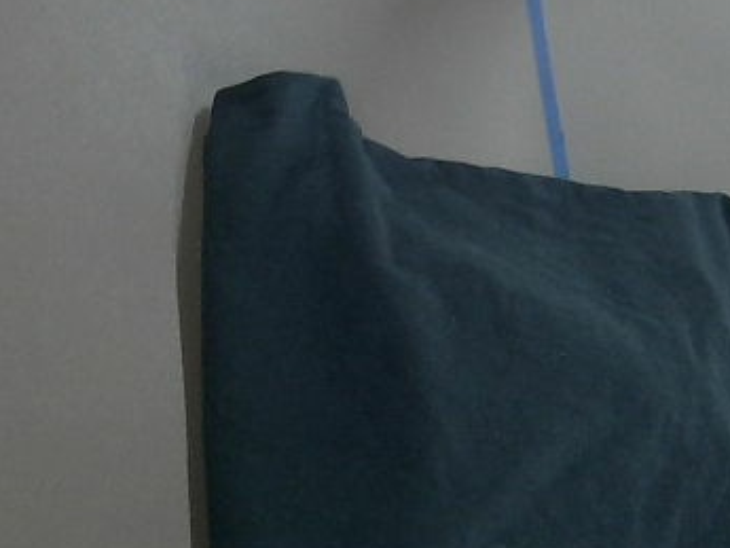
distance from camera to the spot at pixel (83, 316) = 30.2 cm
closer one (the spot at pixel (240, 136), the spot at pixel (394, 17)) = The spot at pixel (240, 136)
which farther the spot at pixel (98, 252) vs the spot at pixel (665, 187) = The spot at pixel (665, 187)
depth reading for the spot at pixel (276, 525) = 30.3 cm
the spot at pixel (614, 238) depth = 45.6 cm
